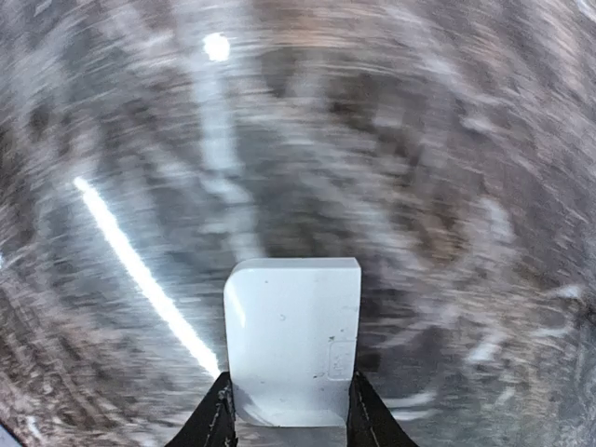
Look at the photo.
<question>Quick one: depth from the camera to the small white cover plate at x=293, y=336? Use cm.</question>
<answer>about 8.0cm</answer>
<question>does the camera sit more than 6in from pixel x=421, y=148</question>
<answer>nope</answer>
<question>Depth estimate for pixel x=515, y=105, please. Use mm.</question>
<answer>about 81mm</answer>
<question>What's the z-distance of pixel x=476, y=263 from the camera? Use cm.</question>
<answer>about 8.8cm</answer>
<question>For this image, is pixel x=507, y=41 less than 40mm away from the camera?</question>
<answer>nope</answer>
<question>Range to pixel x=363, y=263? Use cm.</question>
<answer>about 8.9cm</answer>
